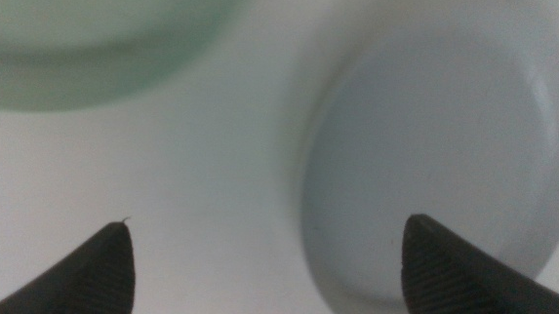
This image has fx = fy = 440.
**Question:** Along the approach direction, how far is the mint green bowl near (x=77, y=31) past the fingertips in cm? Just the number.
**Answer:** 8.6

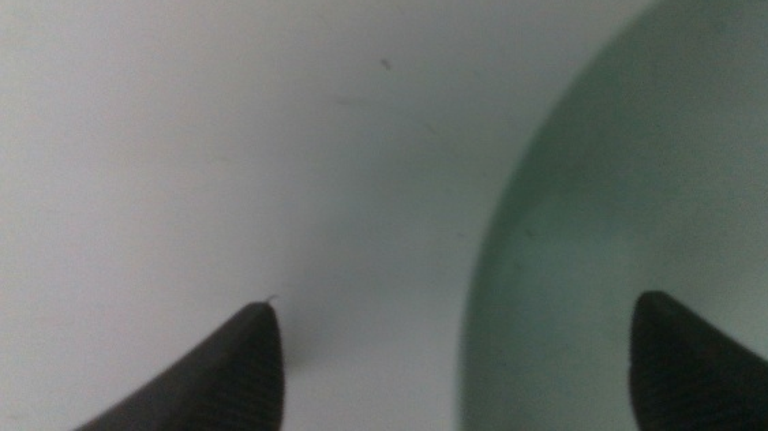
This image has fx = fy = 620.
**Question:** Along the approach direction, how far is the mint green bowl near (x=682, y=199) past the fingertips in cm? Just the number.
**Answer:** 4.1

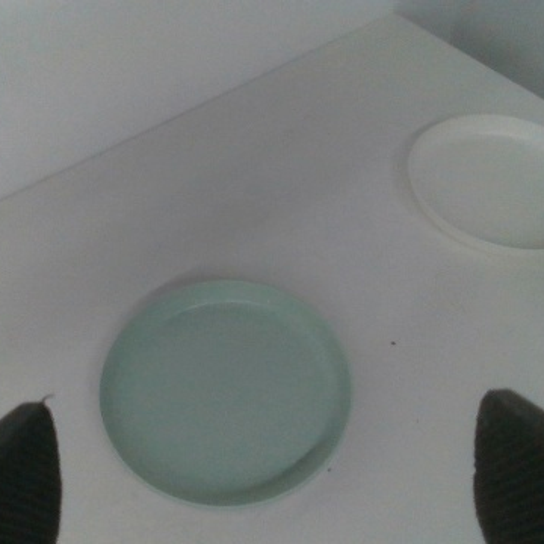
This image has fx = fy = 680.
**Question:** Along the approach direction, how far is the green bowl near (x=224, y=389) past the fingertips in cm? Just the number.
**Answer:** 36.7

